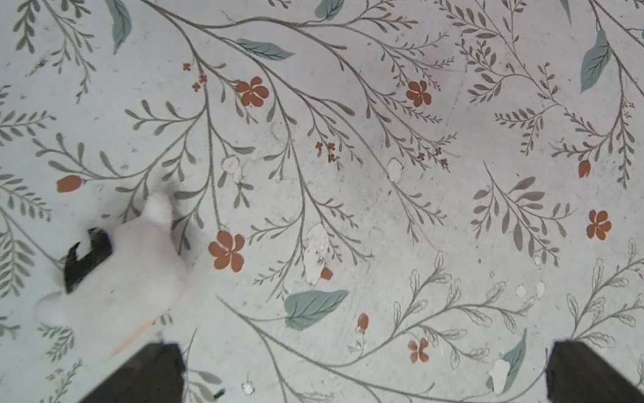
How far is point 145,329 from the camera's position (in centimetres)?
19.9

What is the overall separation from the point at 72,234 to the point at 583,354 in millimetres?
212

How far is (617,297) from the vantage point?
0.723ft

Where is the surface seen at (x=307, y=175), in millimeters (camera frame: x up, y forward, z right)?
(14, 213, -7)

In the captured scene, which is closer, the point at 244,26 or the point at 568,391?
the point at 568,391

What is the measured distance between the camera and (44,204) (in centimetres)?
21.1

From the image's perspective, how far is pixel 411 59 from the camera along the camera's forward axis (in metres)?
0.212

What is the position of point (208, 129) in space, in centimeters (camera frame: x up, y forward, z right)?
(3.5, 21.1, -5.5)

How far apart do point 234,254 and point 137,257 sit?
0.139 ft

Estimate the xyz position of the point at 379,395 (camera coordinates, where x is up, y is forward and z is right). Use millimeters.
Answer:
(-88, 218, 30)

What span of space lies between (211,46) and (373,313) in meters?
0.152

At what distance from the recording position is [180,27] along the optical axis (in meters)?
0.209

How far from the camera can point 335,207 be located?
21.4 cm

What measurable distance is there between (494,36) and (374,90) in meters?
0.077

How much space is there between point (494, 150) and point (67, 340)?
224mm

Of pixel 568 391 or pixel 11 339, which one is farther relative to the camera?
pixel 11 339

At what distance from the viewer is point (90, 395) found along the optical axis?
8.7cm

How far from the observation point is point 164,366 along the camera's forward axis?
98mm

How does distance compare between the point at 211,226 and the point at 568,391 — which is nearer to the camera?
the point at 568,391

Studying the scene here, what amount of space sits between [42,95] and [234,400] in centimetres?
16.3

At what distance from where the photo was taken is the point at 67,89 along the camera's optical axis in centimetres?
20.9
